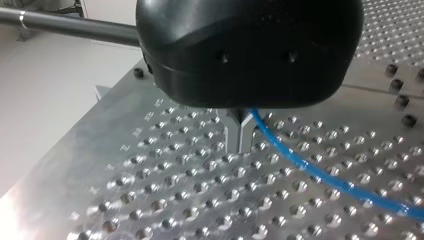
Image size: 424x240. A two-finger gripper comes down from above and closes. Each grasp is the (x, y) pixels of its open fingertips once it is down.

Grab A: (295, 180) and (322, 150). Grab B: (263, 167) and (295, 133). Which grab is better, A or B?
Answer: B

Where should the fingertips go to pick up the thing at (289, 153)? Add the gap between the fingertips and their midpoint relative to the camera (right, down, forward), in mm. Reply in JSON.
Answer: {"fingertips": [[269, 160], [288, 138]], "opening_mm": 28, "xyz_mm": [47, 16, 220]}

